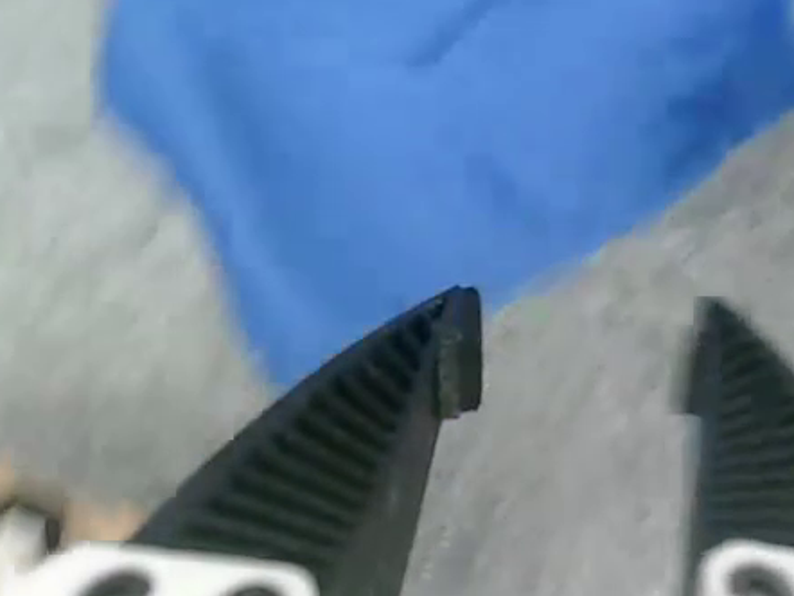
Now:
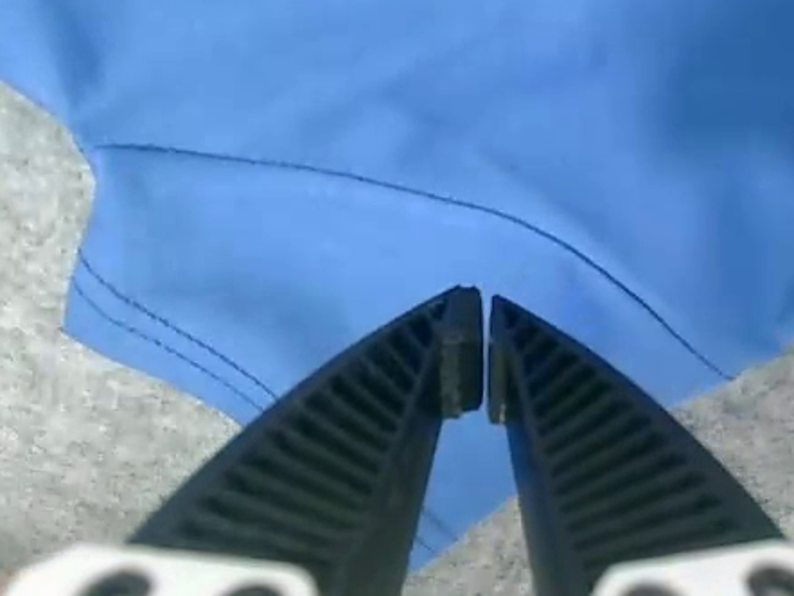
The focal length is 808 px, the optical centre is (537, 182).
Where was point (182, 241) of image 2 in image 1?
[206, 60]
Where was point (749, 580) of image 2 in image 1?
on the gripper
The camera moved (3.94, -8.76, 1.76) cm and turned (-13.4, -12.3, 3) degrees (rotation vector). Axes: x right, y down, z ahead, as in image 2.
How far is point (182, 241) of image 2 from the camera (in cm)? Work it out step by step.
Match in image 1: (206, 60)
Lens distortion: small
Corrected for the turn = (206, 60) rotated by (13.4, 12.3, -3) degrees = (371, -116)
Disparity in y = -116 - 241 = -357 px
Pixels from centre = -116 - 182 = -298 px
Depth = (focal length · move down - pixels from centre · move ahead) / disparity = (808 · (-8.76) - (-298) · 1.76) / (-357) = (-7078.08 - (-524.48)) / (-357) = -6553.6 / (-357) = 18.4 cm
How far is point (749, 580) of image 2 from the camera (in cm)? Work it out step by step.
Match in image 1: it moves with the camera, so can't triangulate
Depth ≈ 7.4 cm
